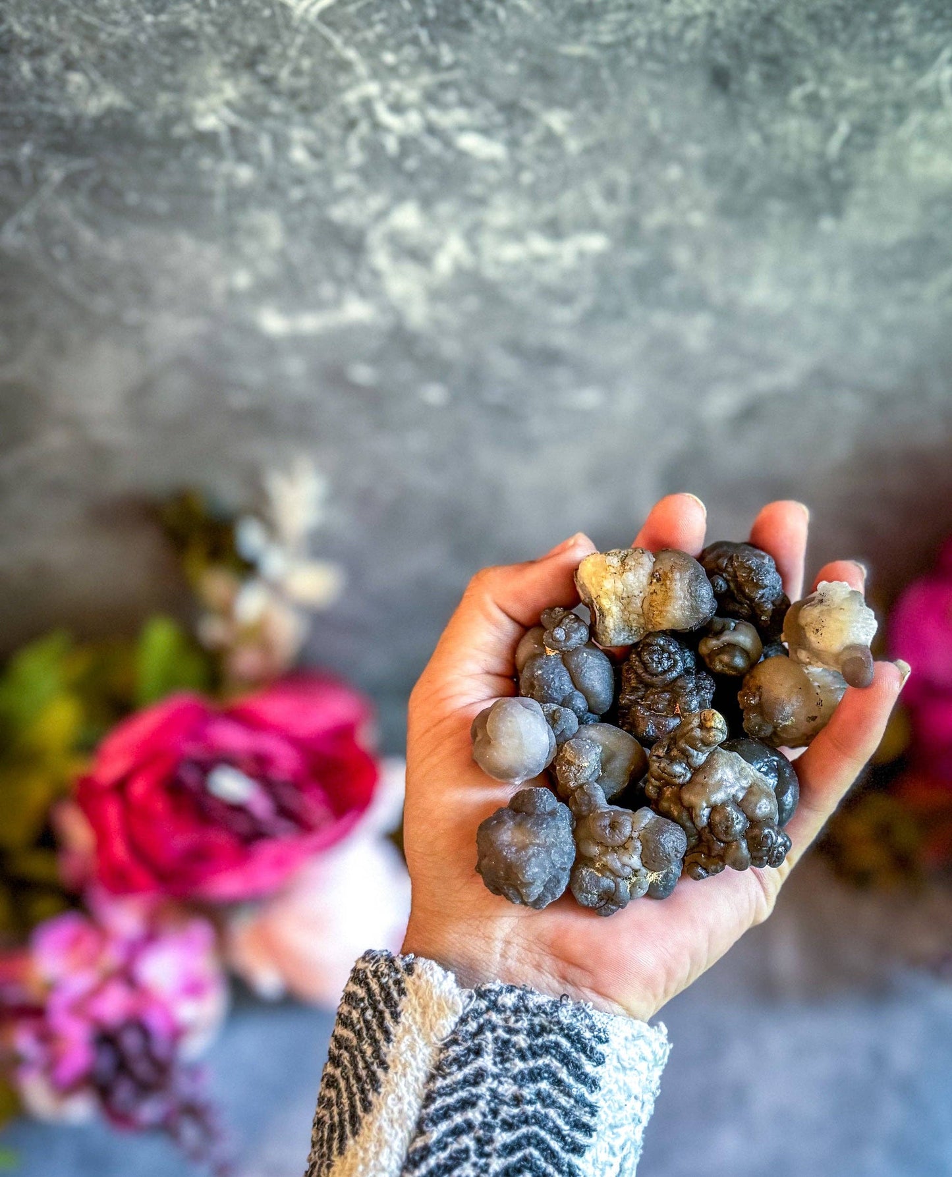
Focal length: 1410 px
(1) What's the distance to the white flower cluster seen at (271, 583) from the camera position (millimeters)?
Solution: approx. 545 millimeters
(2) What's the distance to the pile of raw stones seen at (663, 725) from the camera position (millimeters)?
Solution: approx. 385 millimeters
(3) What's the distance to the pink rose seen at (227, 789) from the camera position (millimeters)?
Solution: approx. 465 millimeters
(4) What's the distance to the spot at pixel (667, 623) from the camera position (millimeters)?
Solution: approx. 386 millimeters
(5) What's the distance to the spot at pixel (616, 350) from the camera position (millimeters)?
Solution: approx. 489 millimeters
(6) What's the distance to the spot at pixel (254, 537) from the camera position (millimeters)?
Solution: approx. 536 millimeters
